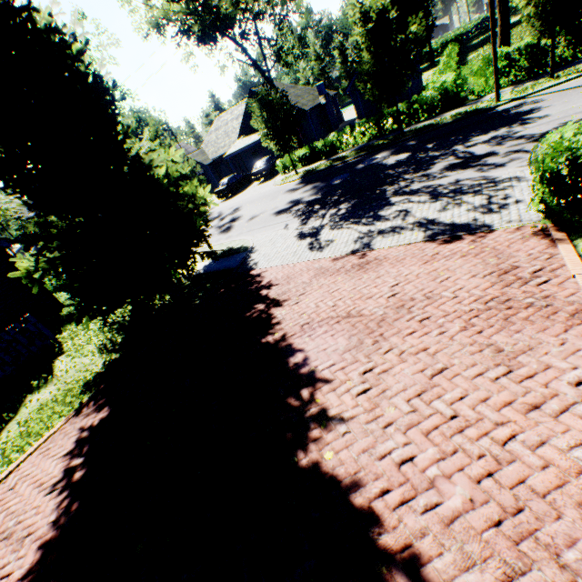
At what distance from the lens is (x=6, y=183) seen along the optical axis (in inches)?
296

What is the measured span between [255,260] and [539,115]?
1271 centimetres

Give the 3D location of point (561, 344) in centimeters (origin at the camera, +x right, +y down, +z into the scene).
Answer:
(356, 70, 383)

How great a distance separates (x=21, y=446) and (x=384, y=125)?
24.2m

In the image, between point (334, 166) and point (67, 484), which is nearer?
point (67, 484)

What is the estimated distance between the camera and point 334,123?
35.3m

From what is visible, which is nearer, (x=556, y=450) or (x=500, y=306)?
(x=556, y=450)

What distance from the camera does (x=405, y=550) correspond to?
2.64m

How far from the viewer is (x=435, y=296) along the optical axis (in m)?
5.74

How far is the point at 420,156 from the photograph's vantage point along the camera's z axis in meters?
13.8

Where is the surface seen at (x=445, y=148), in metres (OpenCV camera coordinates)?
(7.02, -6.48, 13.25)

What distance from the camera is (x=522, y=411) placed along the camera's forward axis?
329 centimetres

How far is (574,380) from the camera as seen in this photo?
3.37m

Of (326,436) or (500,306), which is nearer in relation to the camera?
(326,436)

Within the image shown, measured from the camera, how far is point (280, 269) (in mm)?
10430

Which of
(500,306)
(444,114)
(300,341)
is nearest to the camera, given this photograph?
(500,306)

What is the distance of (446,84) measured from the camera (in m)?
18.2

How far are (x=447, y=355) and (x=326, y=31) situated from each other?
103396 mm

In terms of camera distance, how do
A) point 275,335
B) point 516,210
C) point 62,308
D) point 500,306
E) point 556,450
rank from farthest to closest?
point 62,308, point 516,210, point 275,335, point 500,306, point 556,450

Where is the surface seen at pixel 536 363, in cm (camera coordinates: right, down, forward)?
(315, 92, 372)

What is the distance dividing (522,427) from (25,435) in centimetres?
1020

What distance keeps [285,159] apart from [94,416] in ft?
77.7

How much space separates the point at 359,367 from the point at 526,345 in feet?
7.63
